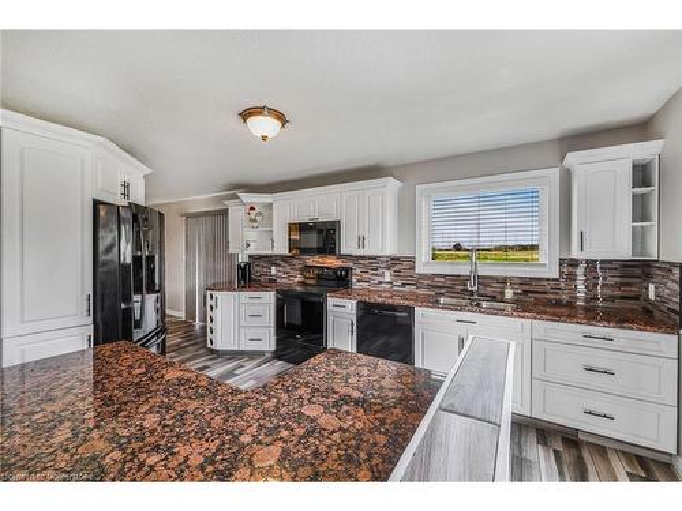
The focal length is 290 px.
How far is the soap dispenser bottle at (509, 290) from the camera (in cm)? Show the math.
Endpoints: (509, 279), (508, 301)
Physical size ~ 21.4 cm
Size in the image = sqrt((509 - 508)**2 + (301 - 279)**2) = 22 px
Distance = focal length * physical size / size in the image = 290 * 21.4 / 22 = 282.1 cm
